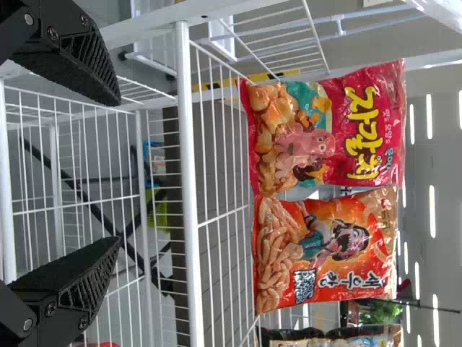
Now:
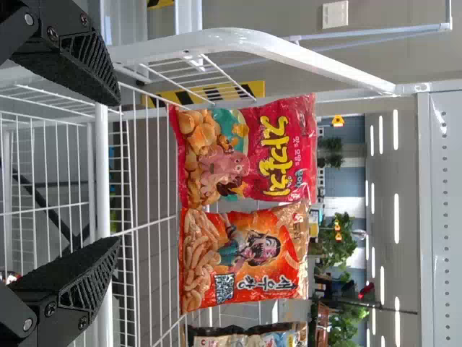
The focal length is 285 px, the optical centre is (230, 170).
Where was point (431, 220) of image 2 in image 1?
out of view
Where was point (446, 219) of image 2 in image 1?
out of view
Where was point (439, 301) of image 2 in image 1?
out of view
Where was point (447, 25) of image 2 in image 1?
out of view
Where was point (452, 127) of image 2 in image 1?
out of view
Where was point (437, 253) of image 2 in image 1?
out of view
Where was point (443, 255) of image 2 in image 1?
out of view
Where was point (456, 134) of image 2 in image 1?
out of view
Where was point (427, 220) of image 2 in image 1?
out of view
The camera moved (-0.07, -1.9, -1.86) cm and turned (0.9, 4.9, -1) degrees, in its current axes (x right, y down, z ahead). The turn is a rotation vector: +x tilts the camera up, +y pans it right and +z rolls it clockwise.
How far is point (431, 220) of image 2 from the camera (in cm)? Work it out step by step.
Same point in image 1: out of view, so can't triangulate
Depth by eye: about 40.2 cm
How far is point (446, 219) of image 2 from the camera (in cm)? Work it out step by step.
Same point in image 1: out of view, so can't triangulate
Depth by eye: about 39.7 cm
